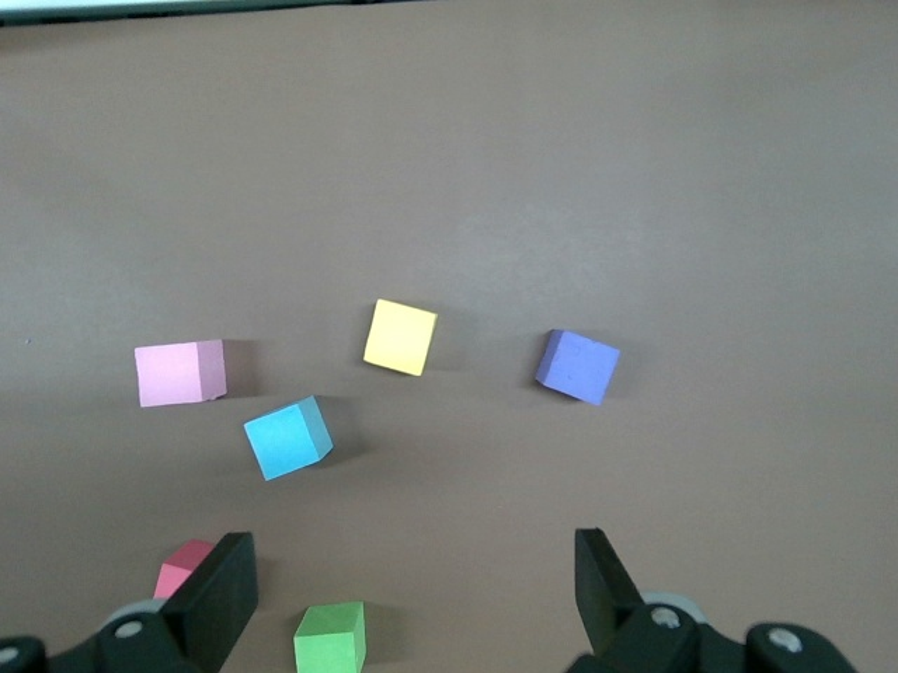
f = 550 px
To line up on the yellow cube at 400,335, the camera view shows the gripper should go up.
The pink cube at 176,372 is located 43.8 cm from the end effector's fingertips.
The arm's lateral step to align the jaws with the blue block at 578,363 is 13.6 cm to the right.
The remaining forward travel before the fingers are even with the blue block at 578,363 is 36.1 cm.
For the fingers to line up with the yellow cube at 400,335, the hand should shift 3.6 cm to the left.
